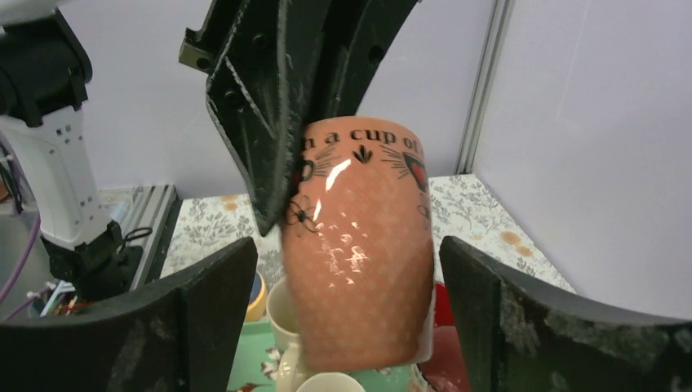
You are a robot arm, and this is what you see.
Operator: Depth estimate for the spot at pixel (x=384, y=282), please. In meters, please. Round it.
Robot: 0.12 meters
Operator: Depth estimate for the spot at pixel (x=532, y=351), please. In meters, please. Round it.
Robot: 0.08 meters
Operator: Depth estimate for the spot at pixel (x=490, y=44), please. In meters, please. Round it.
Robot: 0.74 meters
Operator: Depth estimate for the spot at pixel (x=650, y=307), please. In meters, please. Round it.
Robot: 0.48 meters
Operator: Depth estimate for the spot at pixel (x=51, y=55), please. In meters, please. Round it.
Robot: 0.35 meters
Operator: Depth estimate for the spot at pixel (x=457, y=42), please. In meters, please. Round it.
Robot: 0.75 meters
